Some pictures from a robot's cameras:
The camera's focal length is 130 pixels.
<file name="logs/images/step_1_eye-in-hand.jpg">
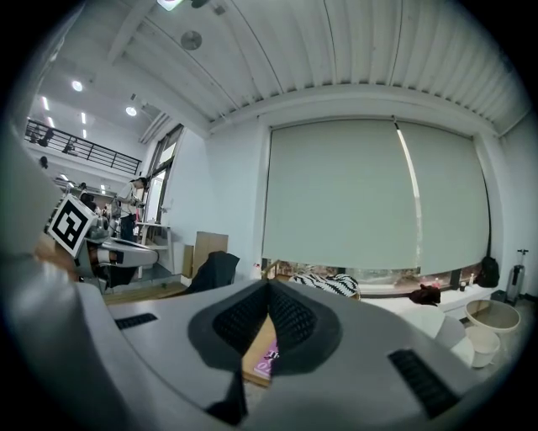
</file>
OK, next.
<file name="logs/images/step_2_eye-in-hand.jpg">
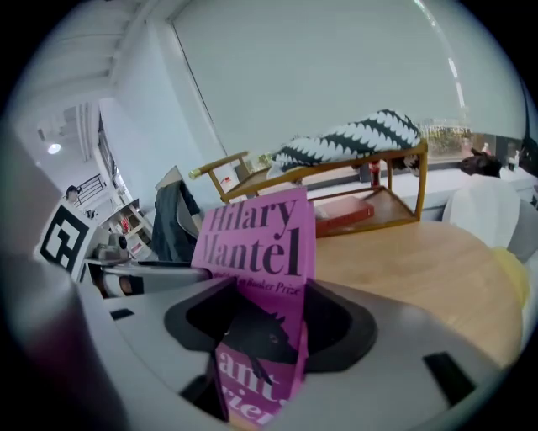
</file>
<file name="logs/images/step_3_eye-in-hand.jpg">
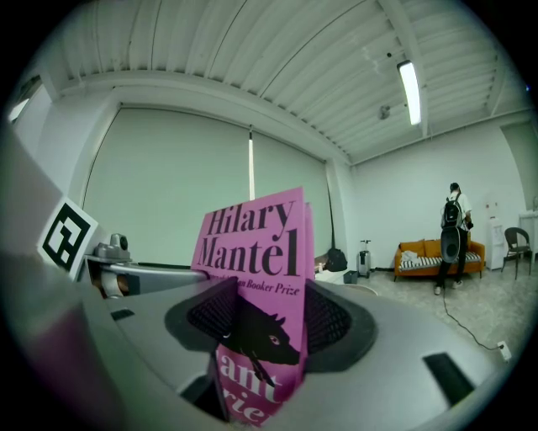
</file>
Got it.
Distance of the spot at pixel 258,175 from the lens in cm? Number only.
149
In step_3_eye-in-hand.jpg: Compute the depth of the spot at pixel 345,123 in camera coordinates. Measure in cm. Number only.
175
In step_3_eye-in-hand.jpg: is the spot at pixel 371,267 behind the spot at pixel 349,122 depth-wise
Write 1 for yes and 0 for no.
1
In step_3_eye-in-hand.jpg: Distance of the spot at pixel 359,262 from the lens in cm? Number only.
232
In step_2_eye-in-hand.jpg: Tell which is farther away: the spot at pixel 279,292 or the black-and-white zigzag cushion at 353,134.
black-and-white zigzag cushion at 353,134
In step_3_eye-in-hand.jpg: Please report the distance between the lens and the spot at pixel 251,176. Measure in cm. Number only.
144
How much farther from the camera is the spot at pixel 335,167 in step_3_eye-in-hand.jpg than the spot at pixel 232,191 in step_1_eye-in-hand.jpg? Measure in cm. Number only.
84
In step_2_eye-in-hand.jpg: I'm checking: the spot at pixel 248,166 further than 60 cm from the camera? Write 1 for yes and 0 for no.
1
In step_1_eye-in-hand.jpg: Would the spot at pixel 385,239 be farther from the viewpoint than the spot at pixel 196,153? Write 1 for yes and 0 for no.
0
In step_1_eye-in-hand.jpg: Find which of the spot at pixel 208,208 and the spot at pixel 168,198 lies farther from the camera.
spot at pixel 168,198
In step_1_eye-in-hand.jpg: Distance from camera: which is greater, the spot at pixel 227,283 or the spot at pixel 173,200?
spot at pixel 173,200
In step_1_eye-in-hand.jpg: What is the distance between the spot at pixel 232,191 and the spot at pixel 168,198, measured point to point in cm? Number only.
182
